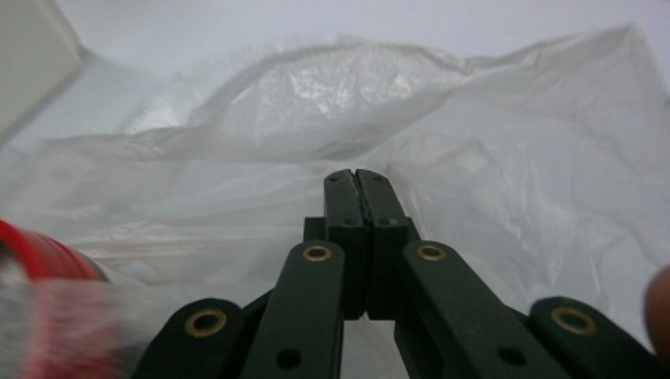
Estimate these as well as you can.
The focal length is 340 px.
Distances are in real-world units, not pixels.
The Euclidean distance from pixel (37, 193) to pixel (373, 307) measures 7.7 inches.
The distance separating pixel (40, 225) and pixel (89, 40) is roughly 5.8 inches.
The image puts pixel (165, 191) at a depth of 7.4 inches.
Along the camera's viewing axis, pixel (89, 40) is 9.7 inches out.
Pixel (346, 125) and pixel (280, 163) are 1.8 inches apart.
